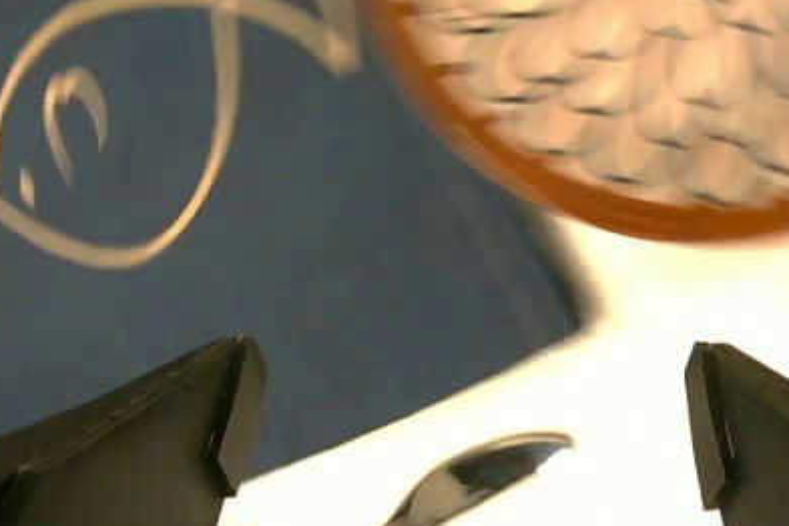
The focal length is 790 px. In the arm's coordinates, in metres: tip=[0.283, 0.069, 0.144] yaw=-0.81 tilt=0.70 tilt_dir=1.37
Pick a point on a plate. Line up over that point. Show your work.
Plate: at (705, 5)
Going straight down, the gripper lands at: (623, 237)
Offset right in the picture ≈ 0.010 m
Offset up in the picture ≈ 0.065 m
Picture right, in the arm's axes = (cos(yaw), sin(yaw)) = (cos(-0.81), sin(-0.81)) = (0.689, -0.724)
Picture up, in the arm's axes = (-sin(yaw), cos(yaw)) = (0.724, 0.689)
Move = offset right × picture right + offset up × picture up = 0.010 × (0.689, -0.724) + 0.065 × (0.724, 0.689) = (0.054, 0.038) m
New position = tip + move = (0.283, 0.069) + (0.054, 0.038) = (0.337, 0.107) m
Distance to move = √(0.054² + 0.038²) = 0.066 m
Lined up before the move (within 0.02 m)? 0.066 ≥ 0.02, so no
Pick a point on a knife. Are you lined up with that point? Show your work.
Knife: at (424, 510)
Going straight down, the gripper lands at: (623, 237)
Offset right in the picture ≈ -0.093 m
Offset up in the picture ≈ -0.144 m
Picture right, in the arm's axes = (cos(yaw), sin(yaw)) = (cos(-0.81), sin(-0.81)) = (0.689, -0.724)
Picture up, in the arm's axes = (-sin(yaw), cos(yaw)) = (0.724, 0.689)
Move = offset right × picture right + offset up × picture up = -0.093 × (0.689, -0.724) + (-0.144) × (0.724, 0.689) = (-0.168, -0.032) m
New position = tip + move = (0.283, 0.069) + (-0.168, -0.032) = (0.115, 0.037) m
Distance to move = √((-0.168)² + (-0.032)²) = 0.171 m
Lined up (within 0.02 m)? 0.171 ≥ 0.02, so no
